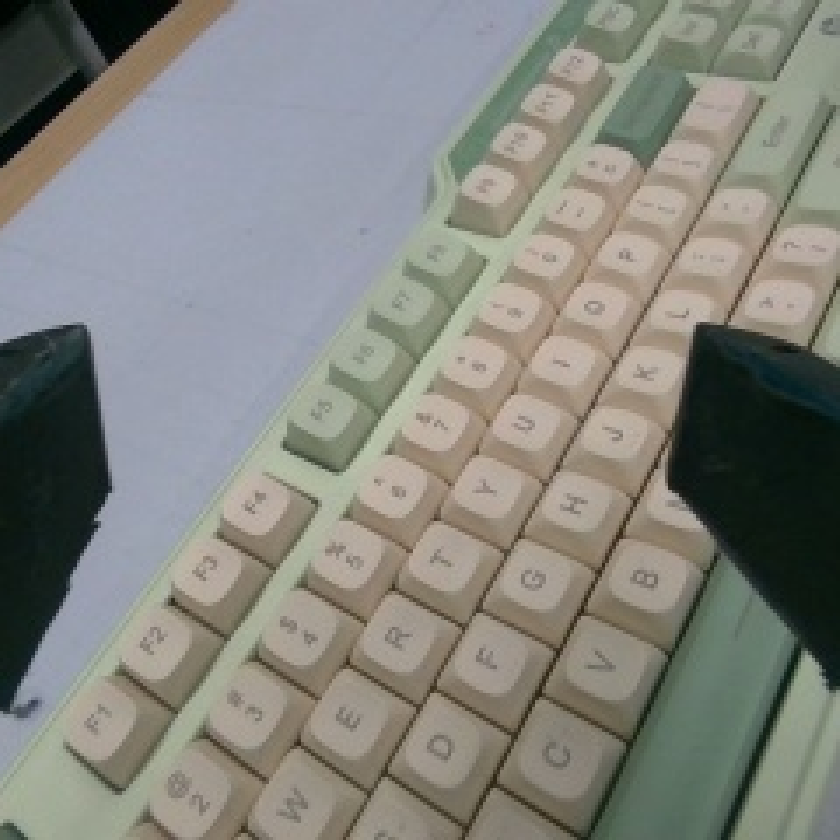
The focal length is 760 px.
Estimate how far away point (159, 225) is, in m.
0.34
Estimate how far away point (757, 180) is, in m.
0.20
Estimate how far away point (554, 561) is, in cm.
15.6
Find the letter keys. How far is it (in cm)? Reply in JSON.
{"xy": [484, 509], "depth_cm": 16.7}
